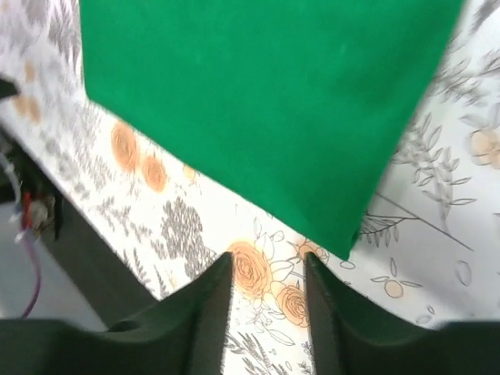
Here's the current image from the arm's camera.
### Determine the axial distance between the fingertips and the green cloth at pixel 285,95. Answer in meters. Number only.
0.072

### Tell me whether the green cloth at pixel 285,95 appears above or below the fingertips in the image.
above

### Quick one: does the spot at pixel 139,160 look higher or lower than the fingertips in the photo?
higher

